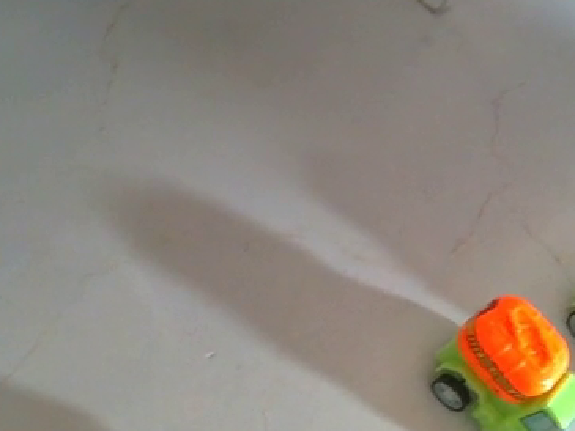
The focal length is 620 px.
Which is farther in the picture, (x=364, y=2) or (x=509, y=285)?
(x=364, y=2)

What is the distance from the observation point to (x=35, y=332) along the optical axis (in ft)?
0.62

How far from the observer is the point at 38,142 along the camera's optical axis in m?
0.22

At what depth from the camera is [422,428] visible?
0.20m

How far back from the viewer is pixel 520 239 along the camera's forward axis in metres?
0.24

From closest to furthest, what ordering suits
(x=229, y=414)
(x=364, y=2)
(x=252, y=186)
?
(x=229, y=414)
(x=252, y=186)
(x=364, y=2)

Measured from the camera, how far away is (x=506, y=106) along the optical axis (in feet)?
0.91

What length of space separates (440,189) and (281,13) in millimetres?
105

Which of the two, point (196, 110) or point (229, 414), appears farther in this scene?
point (196, 110)

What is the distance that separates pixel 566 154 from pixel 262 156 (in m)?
0.14

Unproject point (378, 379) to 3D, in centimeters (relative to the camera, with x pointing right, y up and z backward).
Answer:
(3.0, -5.5, -20.4)

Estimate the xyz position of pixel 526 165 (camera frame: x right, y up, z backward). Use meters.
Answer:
(0.101, 0.021, -0.263)

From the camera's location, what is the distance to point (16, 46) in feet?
0.78

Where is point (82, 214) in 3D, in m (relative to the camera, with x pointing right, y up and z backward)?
(-0.070, 0.000, -0.211)

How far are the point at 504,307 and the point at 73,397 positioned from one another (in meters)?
0.13

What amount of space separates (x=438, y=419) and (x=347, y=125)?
0.390 feet

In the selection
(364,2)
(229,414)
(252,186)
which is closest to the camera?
(229,414)

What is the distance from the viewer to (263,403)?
0.632ft

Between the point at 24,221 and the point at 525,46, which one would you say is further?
the point at 525,46

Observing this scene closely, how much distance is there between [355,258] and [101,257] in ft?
0.29

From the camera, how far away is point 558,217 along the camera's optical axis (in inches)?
9.96

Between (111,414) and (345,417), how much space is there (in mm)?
73

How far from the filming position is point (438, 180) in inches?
9.82
